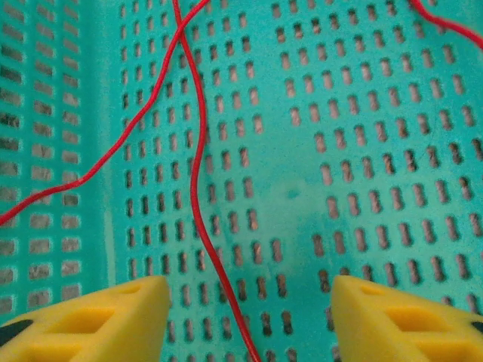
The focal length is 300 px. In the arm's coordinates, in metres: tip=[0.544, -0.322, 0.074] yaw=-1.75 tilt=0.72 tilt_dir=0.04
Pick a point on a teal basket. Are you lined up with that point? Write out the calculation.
Teal basket: at (343, 166)
Where the gripper would land, going straight down: (266, 282)
Error right in the image: about 0.036 m
Error up in the image: about 0.050 m
Image right, in the arm's axes = (cos(yaw), sin(yaw)) = (cos(-1.75), sin(-1.75)) = (-0.178, -0.984)
Image up, in the arm's axes = (-sin(yaw), cos(yaw)) = (0.984, -0.178)
Move = error right * image right + error up * image up = 0.036 * (-0.178, -0.984) + 0.050 * (0.984, -0.178) = (0.043, -0.044) m
Target = tip + move = (0.544, -0.322) + (0.043, -0.044) = (0.587, -0.366) m
Distance to move = sqrt(0.043^2 + (-0.044)^2) = 0.062 m
Lined up (within 0.02 m)? 0.062 >= 0.02, so no
